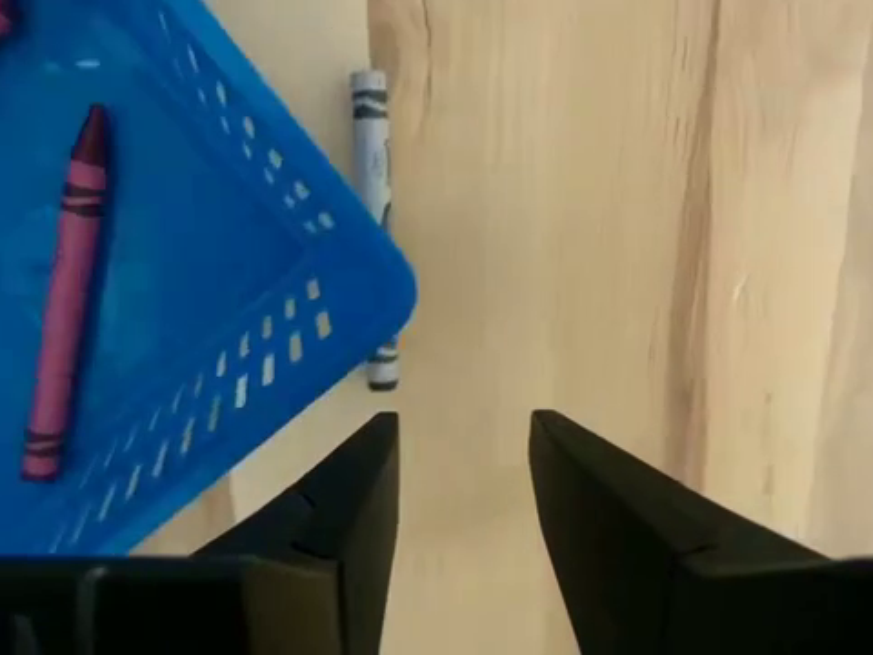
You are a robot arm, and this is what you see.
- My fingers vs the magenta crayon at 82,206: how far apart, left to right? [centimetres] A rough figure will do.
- 9 cm to the left
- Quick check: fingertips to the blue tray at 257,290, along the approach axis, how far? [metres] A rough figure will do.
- around 0.05 m
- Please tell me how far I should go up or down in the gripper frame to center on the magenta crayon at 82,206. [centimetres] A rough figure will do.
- 4 cm up
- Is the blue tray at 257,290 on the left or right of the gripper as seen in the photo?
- left
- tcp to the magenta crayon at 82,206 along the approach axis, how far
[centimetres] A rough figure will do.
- around 4 cm
